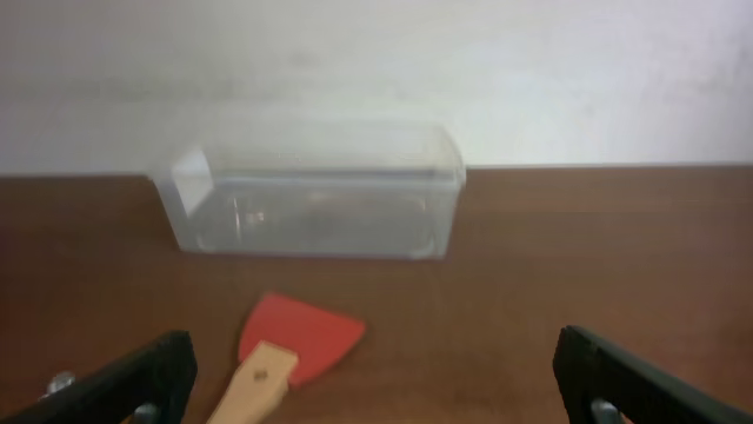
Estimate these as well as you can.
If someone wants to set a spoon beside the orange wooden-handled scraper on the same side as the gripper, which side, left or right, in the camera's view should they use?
Right
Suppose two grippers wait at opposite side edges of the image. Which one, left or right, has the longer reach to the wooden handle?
Right
